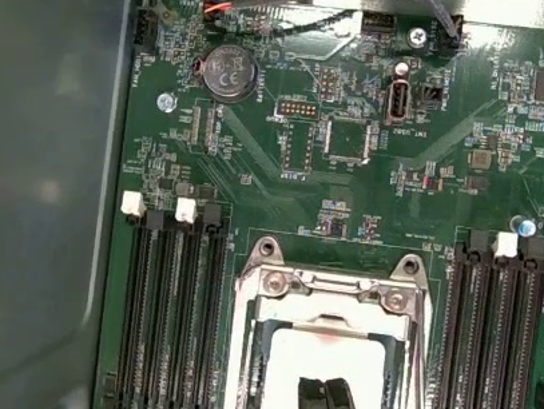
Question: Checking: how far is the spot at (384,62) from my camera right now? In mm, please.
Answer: 201 mm

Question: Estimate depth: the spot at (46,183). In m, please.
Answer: 0.167 m

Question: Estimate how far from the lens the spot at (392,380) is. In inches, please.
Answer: 7.9 in

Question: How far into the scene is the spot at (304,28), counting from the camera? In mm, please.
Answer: 203 mm

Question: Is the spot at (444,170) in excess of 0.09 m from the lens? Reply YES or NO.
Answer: YES

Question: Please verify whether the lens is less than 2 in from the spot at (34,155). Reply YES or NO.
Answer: NO

